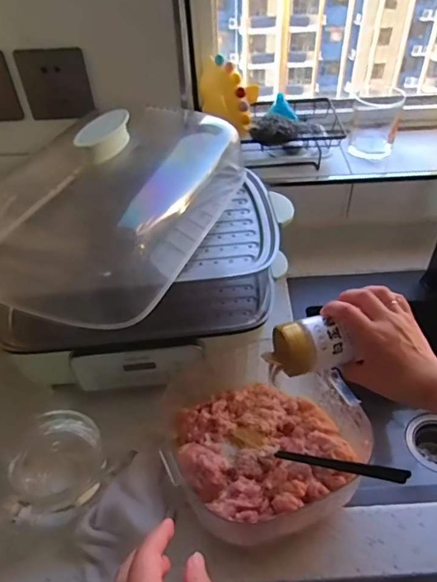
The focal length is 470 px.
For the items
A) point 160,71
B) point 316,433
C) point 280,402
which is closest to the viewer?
point 316,433

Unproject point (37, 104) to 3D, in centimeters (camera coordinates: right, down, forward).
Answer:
(-23.1, -23.4, 62.9)

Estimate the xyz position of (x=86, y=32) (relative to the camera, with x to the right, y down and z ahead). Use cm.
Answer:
(-15.6, -30.3, 59.1)

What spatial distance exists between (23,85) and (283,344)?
1.523ft

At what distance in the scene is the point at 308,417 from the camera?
54.2cm

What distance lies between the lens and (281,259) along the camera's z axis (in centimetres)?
61.9

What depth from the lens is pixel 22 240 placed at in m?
0.450

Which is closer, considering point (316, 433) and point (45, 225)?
point (316, 433)

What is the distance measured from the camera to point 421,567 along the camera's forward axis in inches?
17.35

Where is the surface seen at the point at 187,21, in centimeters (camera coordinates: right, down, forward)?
(-3.7, -33.4, 62.1)

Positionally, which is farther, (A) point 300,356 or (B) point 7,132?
(B) point 7,132

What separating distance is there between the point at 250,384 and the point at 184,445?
0.376 ft

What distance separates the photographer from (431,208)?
73.7 centimetres

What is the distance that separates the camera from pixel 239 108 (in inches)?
28.23

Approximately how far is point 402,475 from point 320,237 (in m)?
0.437

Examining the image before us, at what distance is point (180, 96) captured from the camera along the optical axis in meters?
0.657

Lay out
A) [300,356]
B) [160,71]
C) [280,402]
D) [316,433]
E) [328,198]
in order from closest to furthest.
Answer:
[300,356] < [316,433] < [280,402] < [160,71] < [328,198]

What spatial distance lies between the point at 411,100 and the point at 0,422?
793mm

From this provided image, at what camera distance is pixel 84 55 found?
605 mm

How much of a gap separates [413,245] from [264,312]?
0.334 metres

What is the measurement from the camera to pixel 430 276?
0.714 m

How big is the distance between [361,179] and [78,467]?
573 mm

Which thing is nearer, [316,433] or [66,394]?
[316,433]
